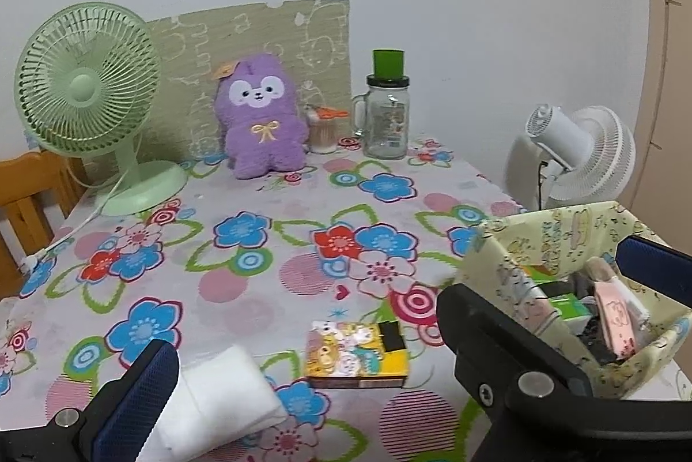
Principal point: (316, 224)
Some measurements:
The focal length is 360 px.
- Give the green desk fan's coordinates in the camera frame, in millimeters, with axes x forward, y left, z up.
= [330, 291, 207]
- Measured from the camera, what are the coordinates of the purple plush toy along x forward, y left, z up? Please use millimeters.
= [534, 107, 228]
